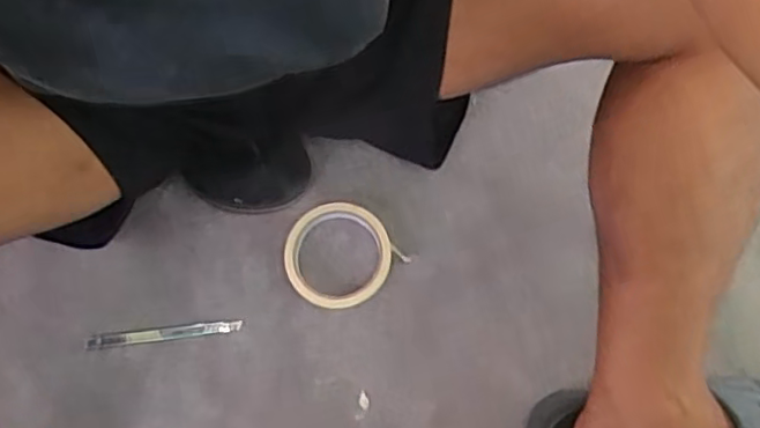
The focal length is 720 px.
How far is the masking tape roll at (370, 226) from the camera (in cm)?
66.9
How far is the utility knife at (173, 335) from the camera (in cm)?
66.5
